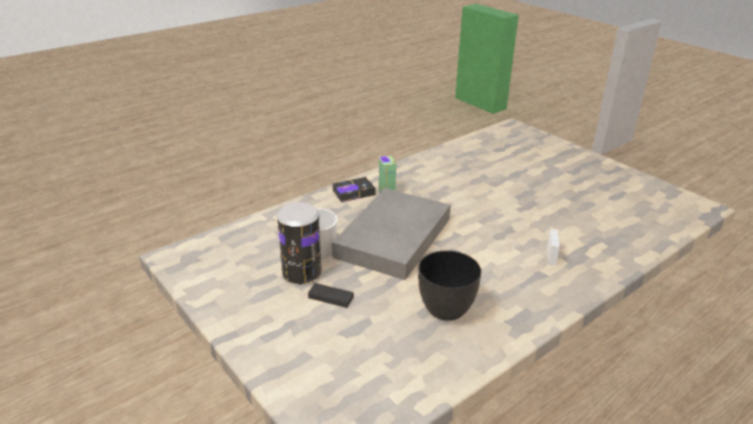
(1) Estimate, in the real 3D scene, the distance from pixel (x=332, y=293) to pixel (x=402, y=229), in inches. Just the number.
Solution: 7.5
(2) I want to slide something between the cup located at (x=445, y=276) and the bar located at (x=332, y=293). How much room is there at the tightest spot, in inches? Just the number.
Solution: 4.1
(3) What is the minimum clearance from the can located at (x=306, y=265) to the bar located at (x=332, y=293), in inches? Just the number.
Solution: 0.5
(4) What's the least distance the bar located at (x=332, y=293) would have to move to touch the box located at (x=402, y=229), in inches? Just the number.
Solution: 3.0
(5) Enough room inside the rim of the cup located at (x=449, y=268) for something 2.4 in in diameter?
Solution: yes
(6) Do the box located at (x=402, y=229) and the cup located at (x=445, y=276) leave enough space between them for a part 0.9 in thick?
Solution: yes
